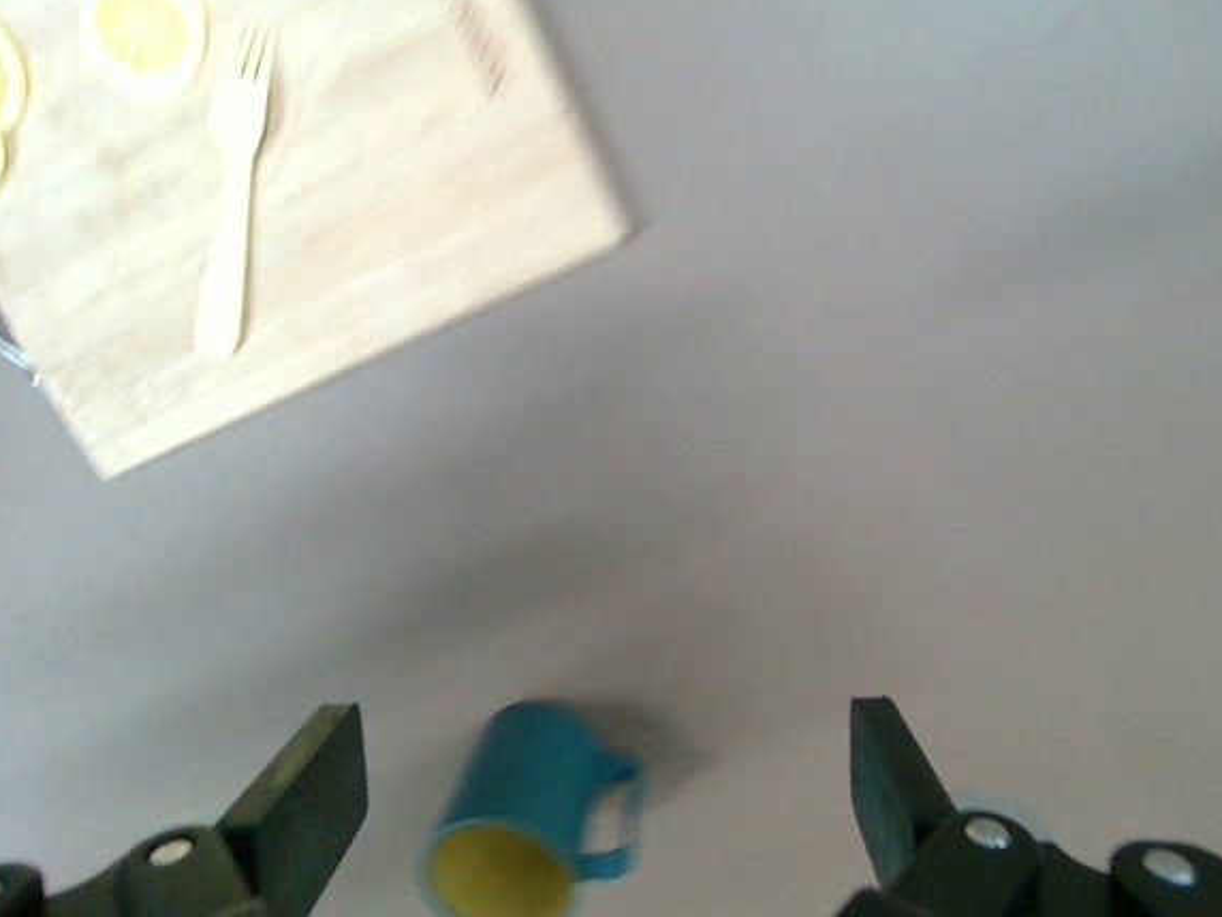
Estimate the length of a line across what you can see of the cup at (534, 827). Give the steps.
Actual size ≈ 9.7 cm
Endpoints: (457, 788), (625, 873)
Apparent size = √((625 − 457)² + (873 − 788)²) = 188 px
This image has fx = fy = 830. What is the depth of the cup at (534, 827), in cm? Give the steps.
Distance from the camera = focal length × actual size ÷ apparent size = 830 × 9.7 ÷ 188 = 42.8 cm
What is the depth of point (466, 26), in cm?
37.0
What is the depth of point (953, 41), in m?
0.369
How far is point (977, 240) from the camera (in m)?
0.394
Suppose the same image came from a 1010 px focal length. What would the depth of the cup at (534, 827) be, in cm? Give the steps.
Distance from the camera = focal length × actual size ÷ apparent size = 1010 × 9.7 ÷ 188 = 52.1 cm
